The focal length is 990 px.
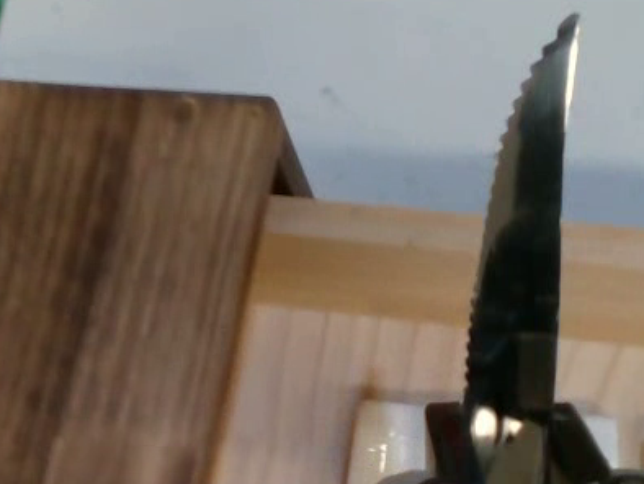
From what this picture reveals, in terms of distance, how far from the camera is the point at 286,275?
0.401 metres

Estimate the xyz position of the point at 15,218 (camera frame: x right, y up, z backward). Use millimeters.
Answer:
(-108, 8, -351)

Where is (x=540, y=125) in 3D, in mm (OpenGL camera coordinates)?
(35, 19, -160)

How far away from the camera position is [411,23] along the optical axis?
0.526 meters

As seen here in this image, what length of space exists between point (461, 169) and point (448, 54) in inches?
2.65

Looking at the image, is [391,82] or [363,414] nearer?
[363,414]

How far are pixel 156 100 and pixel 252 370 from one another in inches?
5.25

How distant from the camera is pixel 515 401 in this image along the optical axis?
169mm

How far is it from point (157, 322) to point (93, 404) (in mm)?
33

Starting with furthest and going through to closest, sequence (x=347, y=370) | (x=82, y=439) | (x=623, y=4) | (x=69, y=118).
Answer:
(x=623, y=4), (x=347, y=370), (x=69, y=118), (x=82, y=439)

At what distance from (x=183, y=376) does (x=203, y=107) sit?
0.099m

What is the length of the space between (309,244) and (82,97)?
98 mm

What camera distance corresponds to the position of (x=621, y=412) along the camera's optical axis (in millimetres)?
407

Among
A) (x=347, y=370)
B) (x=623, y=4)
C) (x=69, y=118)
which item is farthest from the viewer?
(x=623, y=4)

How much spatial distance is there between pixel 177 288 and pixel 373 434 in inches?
4.62

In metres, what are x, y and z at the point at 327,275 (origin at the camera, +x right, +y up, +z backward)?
(0.002, -0.013, -0.393)

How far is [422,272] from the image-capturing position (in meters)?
0.371

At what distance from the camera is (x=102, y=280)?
0.336m

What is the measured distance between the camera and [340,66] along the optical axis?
1.715ft

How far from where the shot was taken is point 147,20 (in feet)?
1.825

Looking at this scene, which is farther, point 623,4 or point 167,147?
point 623,4

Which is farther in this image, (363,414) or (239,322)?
(363,414)

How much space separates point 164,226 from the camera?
0.341 metres
